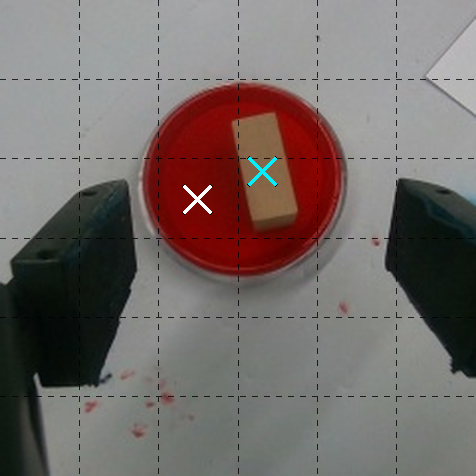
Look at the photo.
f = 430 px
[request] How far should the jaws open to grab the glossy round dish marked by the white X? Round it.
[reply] 8 centimeters
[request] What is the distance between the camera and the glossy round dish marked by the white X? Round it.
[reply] 16 centimeters
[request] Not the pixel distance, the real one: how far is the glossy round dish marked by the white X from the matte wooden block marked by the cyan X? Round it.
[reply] 4 centimeters
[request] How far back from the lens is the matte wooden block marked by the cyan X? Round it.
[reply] 14 centimeters
